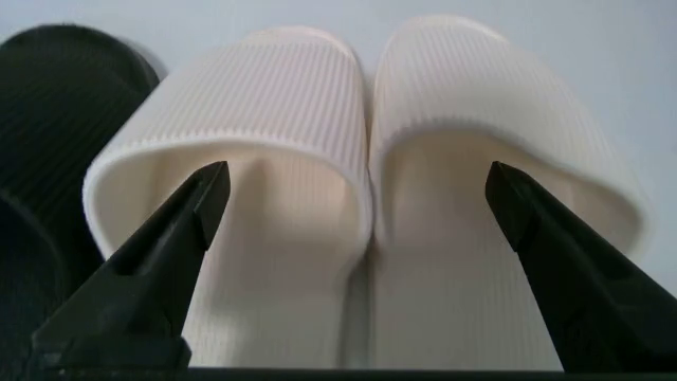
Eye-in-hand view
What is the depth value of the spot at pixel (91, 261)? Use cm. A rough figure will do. 12 cm
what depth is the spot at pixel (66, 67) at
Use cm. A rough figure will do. 16 cm
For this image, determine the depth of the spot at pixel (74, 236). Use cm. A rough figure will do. 11 cm
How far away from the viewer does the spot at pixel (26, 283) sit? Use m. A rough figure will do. 0.12 m
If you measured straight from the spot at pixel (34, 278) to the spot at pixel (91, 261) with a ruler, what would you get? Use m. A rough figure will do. 0.03 m
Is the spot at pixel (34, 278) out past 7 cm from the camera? yes
